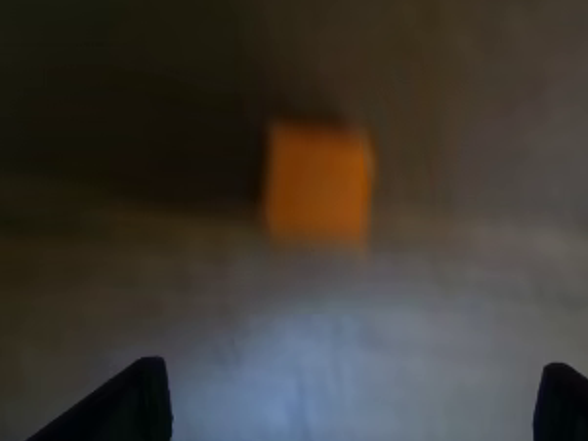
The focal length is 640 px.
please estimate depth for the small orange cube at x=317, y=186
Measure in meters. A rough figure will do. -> 0.17
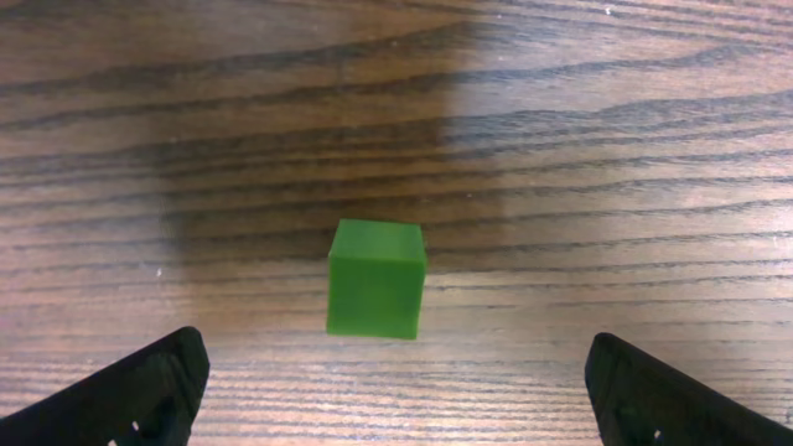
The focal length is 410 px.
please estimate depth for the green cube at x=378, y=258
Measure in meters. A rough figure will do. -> 0.11
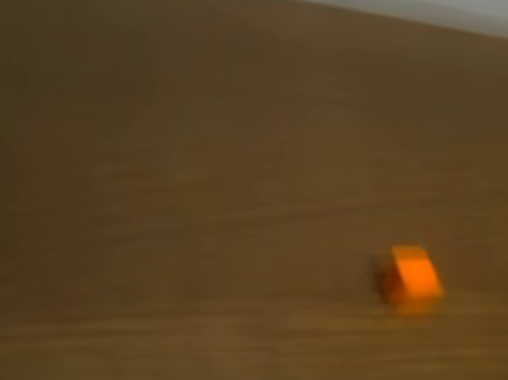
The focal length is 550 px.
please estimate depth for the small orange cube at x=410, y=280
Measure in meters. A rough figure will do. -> 0.35
